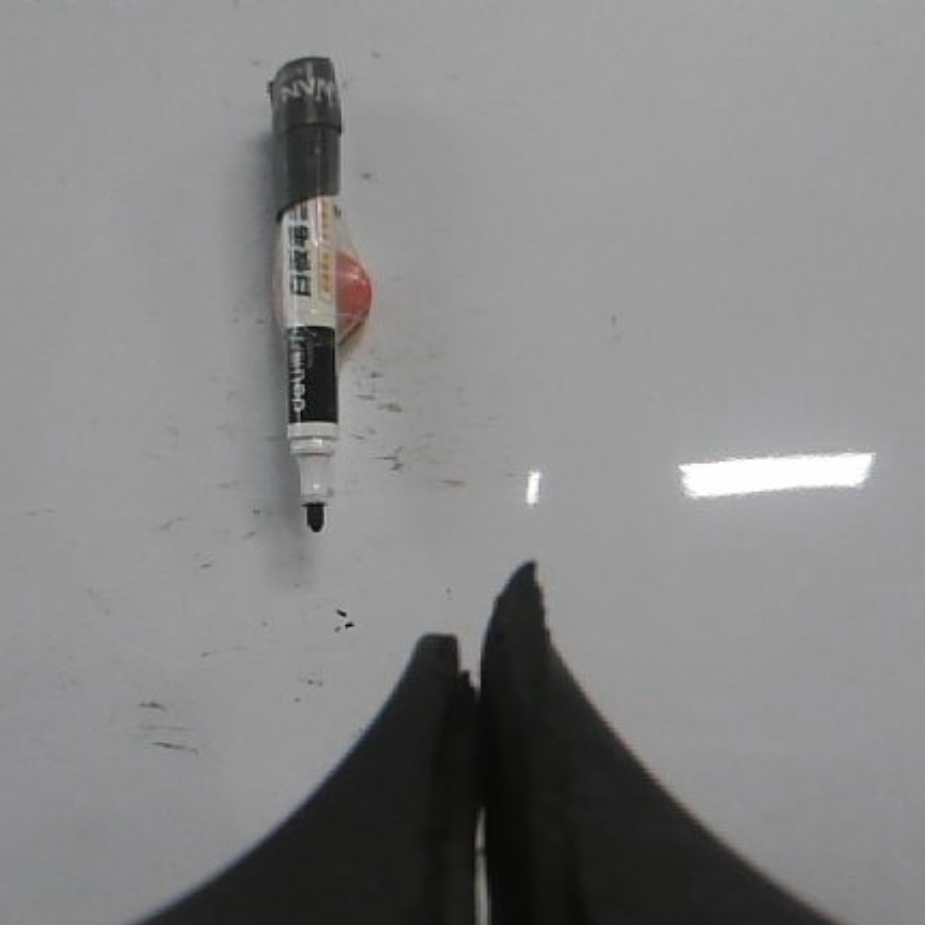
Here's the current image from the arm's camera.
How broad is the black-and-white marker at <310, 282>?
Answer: About 0.7 inches.
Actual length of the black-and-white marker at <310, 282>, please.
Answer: About 5.4 inches.
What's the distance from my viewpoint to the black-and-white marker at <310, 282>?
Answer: About 12.0 inches.
